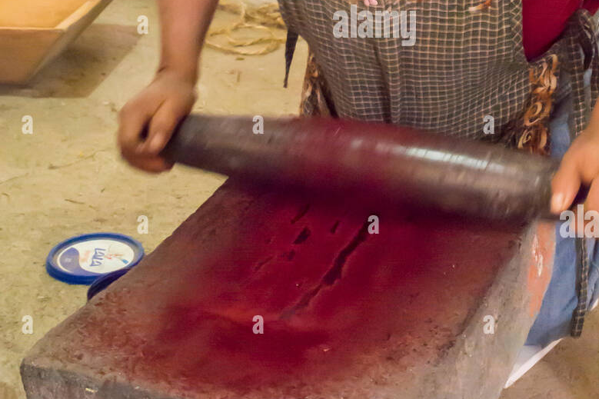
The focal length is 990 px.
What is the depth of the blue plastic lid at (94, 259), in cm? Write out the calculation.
Opposite edges: (48, 274), (137, 241)
True size ≈ 24.9 cm
Size in pixels = √((137 − 48)² + (274 − 241)²) = 95 px
Depth = focal length × true size / size in pixels = 990 × 24.9 / 95 = 259.5 cm
